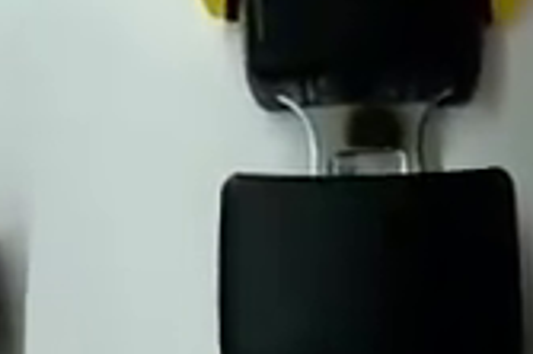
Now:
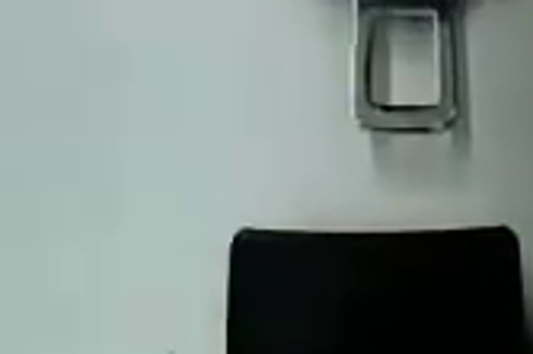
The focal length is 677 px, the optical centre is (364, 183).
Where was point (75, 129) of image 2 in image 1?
out of view
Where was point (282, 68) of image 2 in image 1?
out of view
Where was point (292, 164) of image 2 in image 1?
out of view
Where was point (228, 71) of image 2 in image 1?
out of view
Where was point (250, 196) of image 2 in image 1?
out of view
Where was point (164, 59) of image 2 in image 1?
out of view
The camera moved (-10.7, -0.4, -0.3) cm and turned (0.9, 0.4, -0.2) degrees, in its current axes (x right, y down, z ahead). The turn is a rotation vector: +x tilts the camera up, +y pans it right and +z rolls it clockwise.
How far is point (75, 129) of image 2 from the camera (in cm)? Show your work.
Same point in image 1: out of view, so can't triangulate
Estimated depth ≈ 15.4 cm
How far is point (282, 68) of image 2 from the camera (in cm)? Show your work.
Same point in image 1: out of view, so can't triangulate
Estimated depth ≈ 15.8 cm
